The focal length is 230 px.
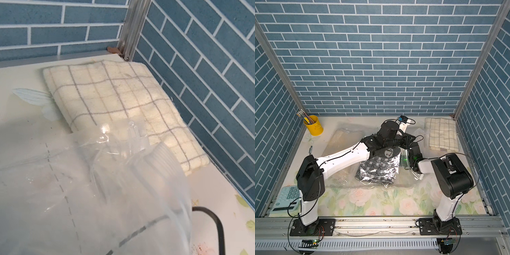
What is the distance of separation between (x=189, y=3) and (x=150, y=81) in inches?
6.65

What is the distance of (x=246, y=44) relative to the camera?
412 millimetres

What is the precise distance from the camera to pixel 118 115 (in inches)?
16.75

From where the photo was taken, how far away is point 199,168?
422 millimetres

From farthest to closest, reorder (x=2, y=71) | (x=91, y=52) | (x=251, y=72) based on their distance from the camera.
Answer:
(x=91, y=52) → (x=2, y=71) → (x=251, y=72)

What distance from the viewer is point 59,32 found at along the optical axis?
0.530 m

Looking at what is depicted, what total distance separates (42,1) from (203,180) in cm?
42.3

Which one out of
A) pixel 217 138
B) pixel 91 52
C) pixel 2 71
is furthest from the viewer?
pixel 91 52

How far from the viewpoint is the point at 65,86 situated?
43.8 cm

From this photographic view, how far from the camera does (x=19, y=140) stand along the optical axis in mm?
395

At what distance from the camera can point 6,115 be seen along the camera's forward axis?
0.415 meters

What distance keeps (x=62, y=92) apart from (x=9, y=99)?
7.9 centimetres

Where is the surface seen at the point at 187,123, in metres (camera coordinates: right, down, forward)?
(0.159, -0.008, 0.582)

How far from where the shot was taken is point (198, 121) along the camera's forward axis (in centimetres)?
55.5

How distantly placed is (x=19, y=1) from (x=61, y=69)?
0.108 m

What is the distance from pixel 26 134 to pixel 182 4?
379 mm

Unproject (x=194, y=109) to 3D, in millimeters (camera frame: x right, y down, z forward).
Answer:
(168, -42, 551)

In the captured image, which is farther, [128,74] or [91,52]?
[91,52]

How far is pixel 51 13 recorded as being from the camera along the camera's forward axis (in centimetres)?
49.1

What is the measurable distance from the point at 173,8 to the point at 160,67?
130 millimetres

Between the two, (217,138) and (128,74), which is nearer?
(128,74)

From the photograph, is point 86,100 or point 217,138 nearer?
point 86,100

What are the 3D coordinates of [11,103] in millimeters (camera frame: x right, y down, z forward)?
(-177, -32, 432)
